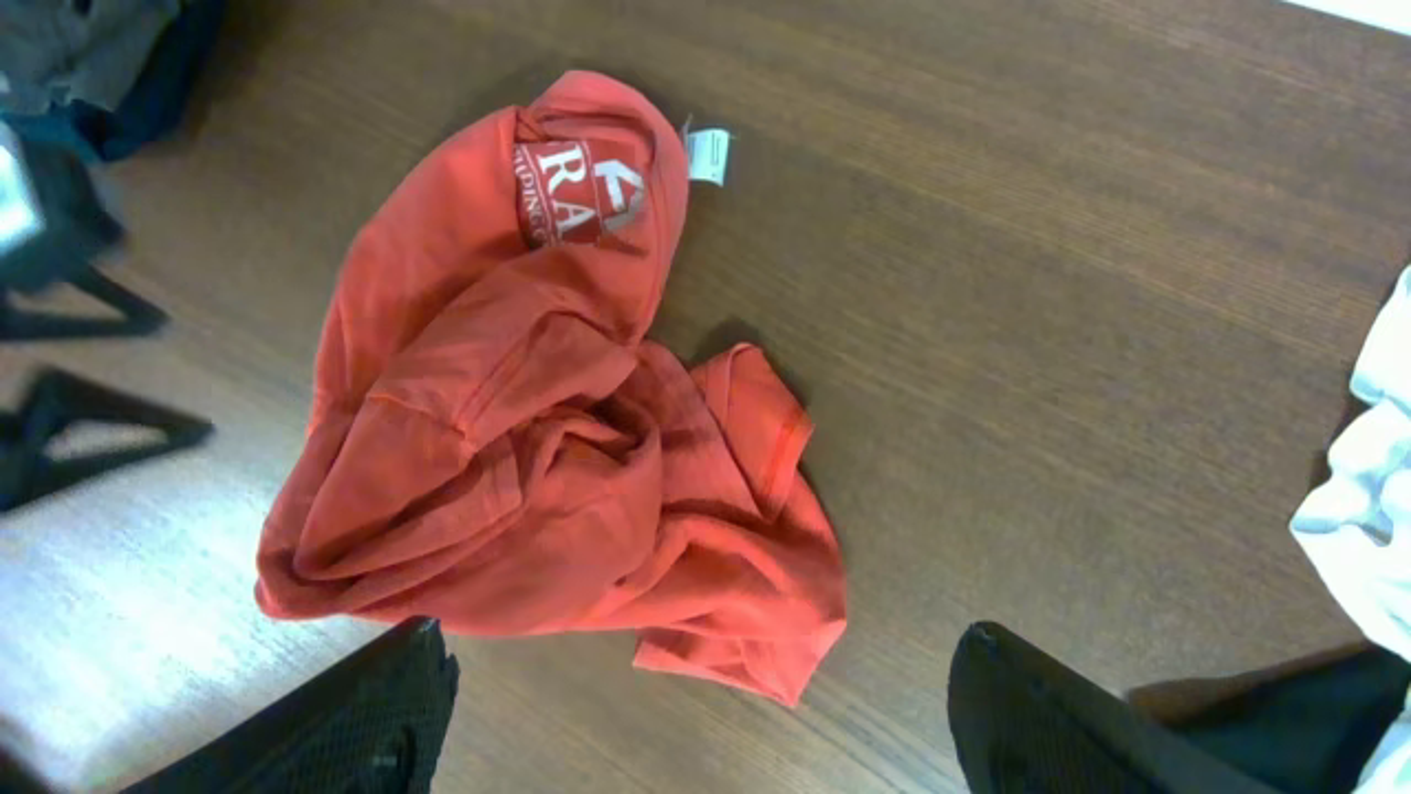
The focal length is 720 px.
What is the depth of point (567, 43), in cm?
42.5
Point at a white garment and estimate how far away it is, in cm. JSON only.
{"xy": [1350, 526], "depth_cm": 30.3}
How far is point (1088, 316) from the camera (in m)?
0.34
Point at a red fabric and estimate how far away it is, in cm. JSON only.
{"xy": [545, 486], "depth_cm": 32.1}
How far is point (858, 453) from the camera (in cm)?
36.3
